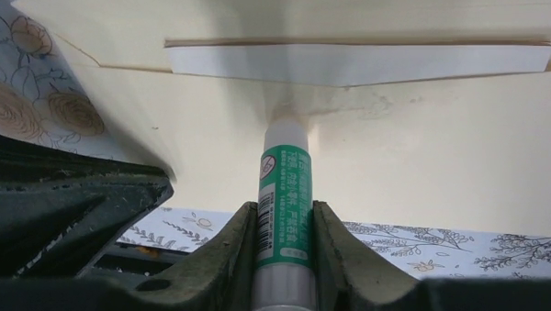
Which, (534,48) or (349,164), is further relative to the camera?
(349,164)

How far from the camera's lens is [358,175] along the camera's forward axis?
0.585 ft

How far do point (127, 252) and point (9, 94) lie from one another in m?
0.152

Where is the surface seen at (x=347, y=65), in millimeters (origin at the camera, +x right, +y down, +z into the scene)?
(25, -32, 140)

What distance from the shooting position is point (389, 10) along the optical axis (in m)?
0.123

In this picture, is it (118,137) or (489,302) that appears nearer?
(489,302)

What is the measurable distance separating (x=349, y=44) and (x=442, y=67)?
0.106 ft

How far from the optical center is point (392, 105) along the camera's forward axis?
0.147 meters

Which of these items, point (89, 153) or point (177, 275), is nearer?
point (177, 275)

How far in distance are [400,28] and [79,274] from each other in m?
0.166

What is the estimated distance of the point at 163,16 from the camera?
0.464 ft

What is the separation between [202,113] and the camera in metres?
0.171

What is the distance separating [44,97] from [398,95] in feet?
0.511

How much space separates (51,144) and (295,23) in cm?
15.0

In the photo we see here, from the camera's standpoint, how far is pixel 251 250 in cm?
11.4

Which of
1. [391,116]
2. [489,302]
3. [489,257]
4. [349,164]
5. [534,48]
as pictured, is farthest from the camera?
[489,257]

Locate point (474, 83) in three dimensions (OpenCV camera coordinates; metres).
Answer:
(0.068, -0.025, 0.134)

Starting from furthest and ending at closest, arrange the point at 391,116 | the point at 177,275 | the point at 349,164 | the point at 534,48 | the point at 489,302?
the point at 349,164
the point at 391,116
the point at 534,48
the point at 177,275
the point at 489,302

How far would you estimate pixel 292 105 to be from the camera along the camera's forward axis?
0.158 metres

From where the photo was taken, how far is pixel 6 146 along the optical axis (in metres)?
0.155

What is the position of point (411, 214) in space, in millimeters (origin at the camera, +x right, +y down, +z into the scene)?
(66, 28, 190)

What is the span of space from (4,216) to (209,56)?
0.096 m

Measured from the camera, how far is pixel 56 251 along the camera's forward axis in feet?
0.548
